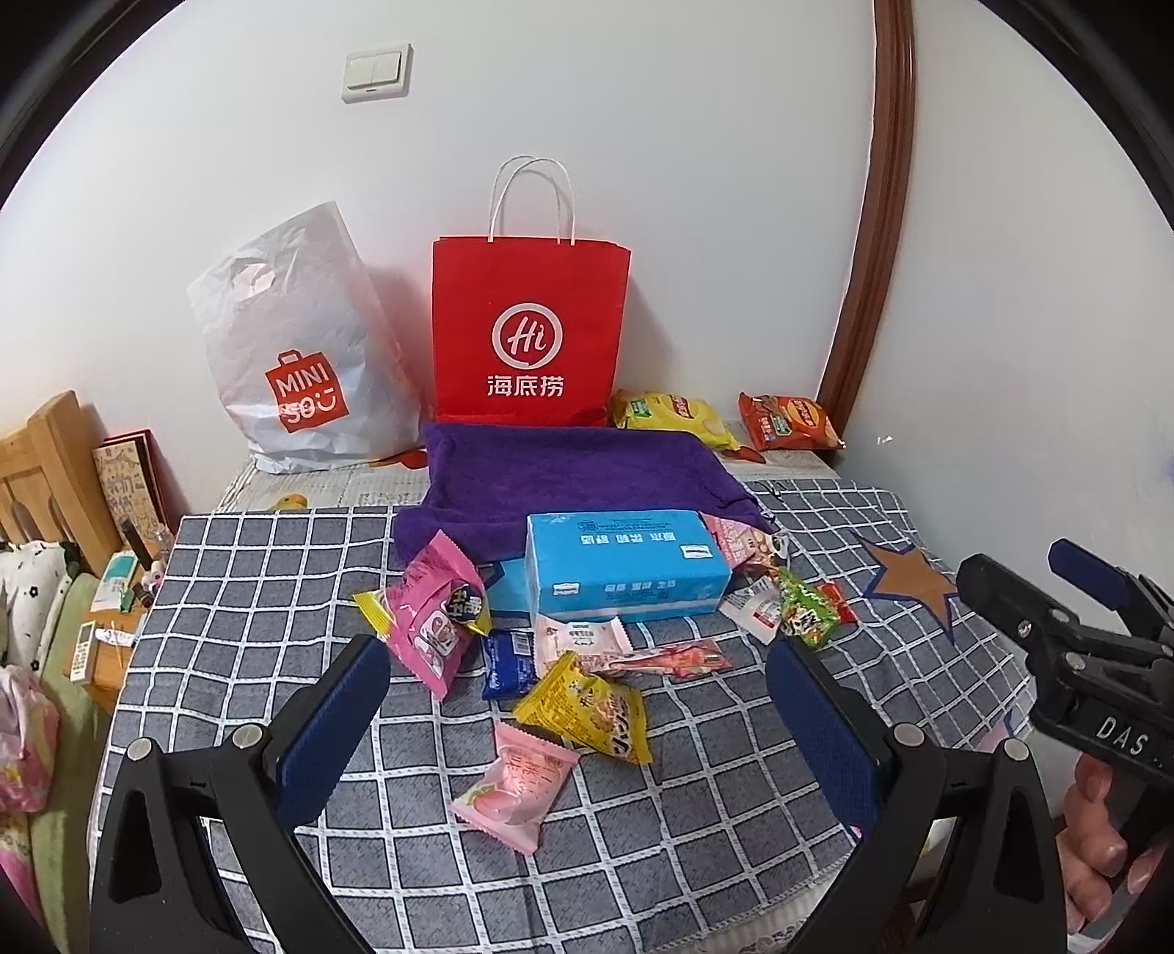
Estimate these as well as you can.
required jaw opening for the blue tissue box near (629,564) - 0.09m
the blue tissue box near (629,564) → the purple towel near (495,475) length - 0.24m
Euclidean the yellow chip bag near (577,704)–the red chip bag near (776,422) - 0.60m
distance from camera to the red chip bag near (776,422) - 0.69m
